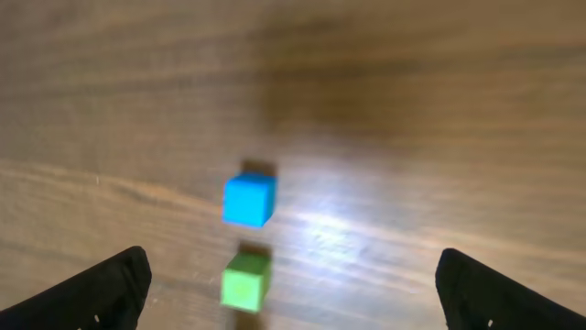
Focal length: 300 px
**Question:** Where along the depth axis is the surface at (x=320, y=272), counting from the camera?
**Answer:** 20.9 cm.

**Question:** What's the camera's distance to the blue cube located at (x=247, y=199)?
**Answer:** 18.5 cm.

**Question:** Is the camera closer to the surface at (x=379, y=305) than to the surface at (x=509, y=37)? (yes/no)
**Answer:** No.

